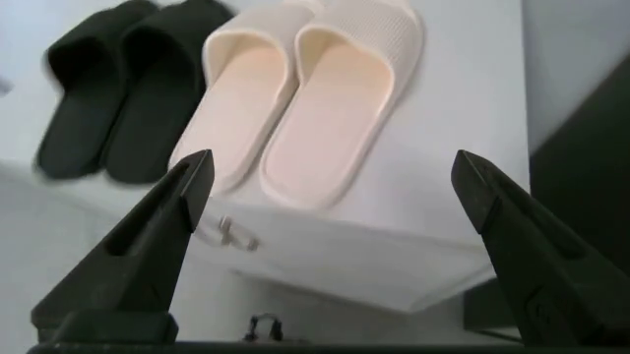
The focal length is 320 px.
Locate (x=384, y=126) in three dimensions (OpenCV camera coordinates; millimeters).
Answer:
(65, -46, 296)

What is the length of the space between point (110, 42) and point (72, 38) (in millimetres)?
46

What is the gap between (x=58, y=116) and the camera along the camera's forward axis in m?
0.39

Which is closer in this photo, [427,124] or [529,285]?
[529,285]

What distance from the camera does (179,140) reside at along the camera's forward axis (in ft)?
1.08

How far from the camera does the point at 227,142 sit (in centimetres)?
31.3

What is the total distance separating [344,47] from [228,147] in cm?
15.1

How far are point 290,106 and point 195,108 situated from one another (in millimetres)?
108

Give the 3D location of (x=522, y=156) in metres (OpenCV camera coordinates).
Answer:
(0.171, -0.016, 0.261)

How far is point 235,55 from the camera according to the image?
0.33 metres

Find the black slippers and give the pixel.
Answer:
(98, 108)

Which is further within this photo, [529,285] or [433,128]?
[433,128]

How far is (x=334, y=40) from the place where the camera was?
0.31 meters

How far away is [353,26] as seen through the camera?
0.28 meters

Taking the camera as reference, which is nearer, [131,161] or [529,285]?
[529,285]

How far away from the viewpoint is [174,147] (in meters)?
0.33

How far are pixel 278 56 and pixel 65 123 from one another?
27.4 cm

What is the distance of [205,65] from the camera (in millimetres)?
336
